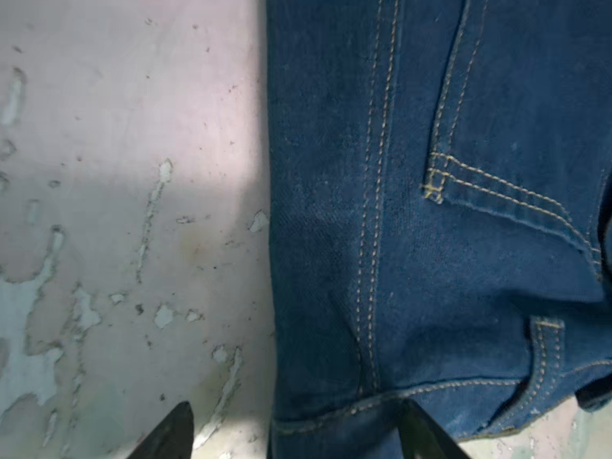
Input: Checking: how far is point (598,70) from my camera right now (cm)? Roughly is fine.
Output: 13
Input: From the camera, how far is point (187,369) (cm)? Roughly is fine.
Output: 10
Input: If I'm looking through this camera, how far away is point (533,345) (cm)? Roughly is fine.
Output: 11
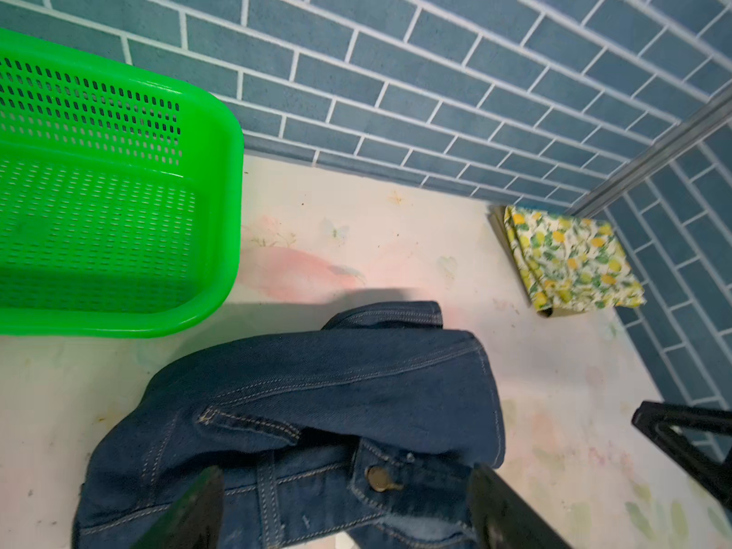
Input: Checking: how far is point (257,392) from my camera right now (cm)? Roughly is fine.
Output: 23
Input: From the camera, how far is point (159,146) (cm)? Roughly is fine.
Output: 34
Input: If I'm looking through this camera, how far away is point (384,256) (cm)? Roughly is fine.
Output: 45
